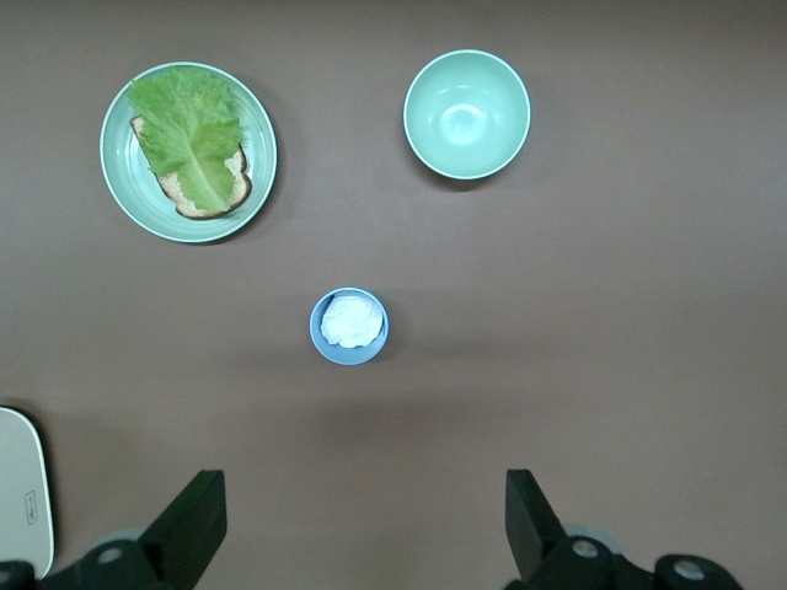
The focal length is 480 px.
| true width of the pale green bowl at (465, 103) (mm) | 136 |
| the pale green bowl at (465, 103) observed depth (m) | 0.54 |
